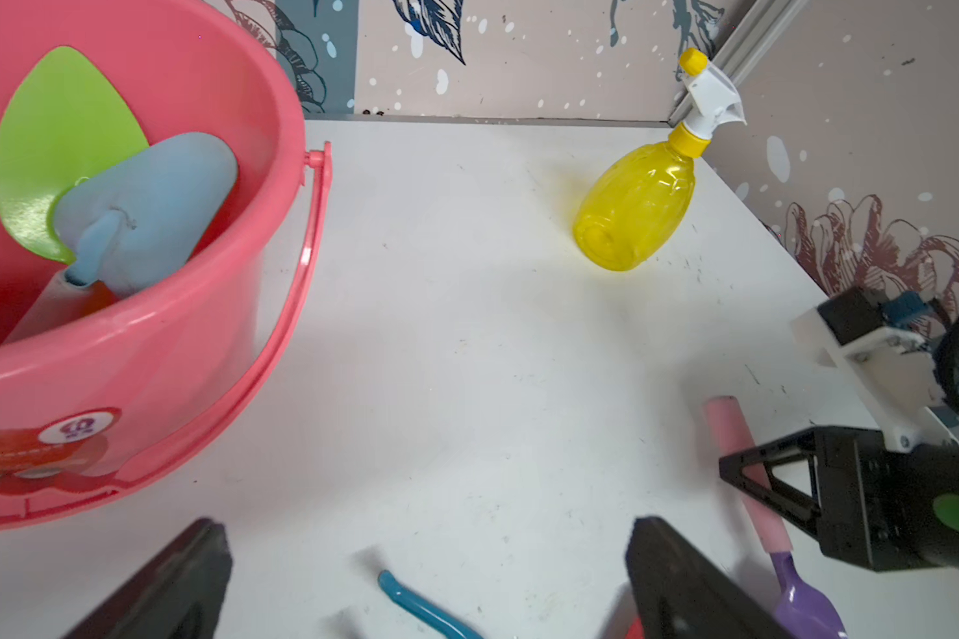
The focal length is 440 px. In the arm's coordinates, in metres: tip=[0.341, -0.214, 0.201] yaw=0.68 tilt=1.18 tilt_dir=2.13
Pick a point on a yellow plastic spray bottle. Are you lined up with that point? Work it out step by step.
Yellow plastic spray bottle: pixel (635, 205)
Spot straight below the gripper: (335, 617)
Gap right in the picture ≈ 0.227 m
Gap up in the picture ≈ 0.291 m
Picture right, in the arm's axes = (cos(yaw), sin(yaw)) = (cos(0.68), sin(0.68)) = (0.778, 0.629)
Picture up, in the arm's axes = (-sin(yaw), cos(yaw)) = (-0.629, 0.778)
Move = gap right × picture right + gap up × picture up = 0.227 × (0.778, 0.629) + 0.291 × (-0.629, 0.778) = (-0.006, 0.369) m
Goal = tip + move = (0.341, -0.214) + (-0.006, 0.369) = (0.335, 0.155) m
Length of the move = √((-0.006)² + 0.369²) = 0.369 m
Lined up (within 0.02 m)? 0.369 ≥ 0.02, so no
